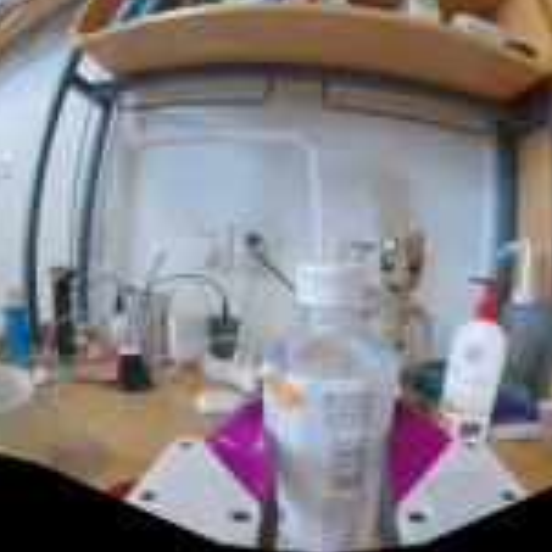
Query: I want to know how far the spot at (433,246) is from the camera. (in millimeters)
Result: About 539 millimeters
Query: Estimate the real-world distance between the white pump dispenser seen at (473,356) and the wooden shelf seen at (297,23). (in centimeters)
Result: About 47.4 centimeters
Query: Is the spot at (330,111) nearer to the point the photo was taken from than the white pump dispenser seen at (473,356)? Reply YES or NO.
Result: NO
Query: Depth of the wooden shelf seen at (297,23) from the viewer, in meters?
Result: About 0.312 meters
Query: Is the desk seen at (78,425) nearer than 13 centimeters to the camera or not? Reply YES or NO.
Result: NO
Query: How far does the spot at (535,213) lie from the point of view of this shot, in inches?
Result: About 15.9 inches
